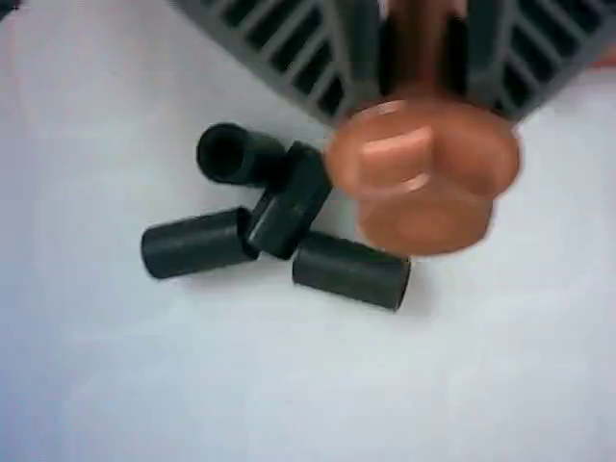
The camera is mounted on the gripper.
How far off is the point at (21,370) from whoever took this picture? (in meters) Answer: 0.255m
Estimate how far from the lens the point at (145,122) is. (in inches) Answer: 10.5in
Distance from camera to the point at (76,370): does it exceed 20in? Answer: no
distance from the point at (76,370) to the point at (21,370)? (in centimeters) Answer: 3.0cm
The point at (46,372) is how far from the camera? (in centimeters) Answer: 25.8cm
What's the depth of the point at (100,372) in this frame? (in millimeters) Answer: 262mm
